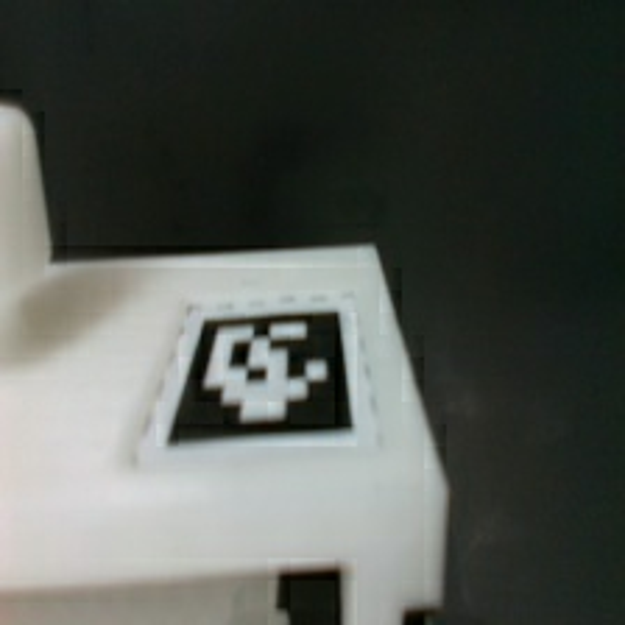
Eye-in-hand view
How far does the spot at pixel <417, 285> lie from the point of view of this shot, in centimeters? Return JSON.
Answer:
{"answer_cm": 13.4}
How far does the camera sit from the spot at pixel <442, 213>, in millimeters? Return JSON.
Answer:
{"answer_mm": 130}
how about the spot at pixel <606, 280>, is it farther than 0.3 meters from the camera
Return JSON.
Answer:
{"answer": false}
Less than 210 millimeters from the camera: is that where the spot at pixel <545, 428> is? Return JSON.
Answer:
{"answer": true}
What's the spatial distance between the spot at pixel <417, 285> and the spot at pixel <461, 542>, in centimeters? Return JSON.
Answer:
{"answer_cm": 5.5}
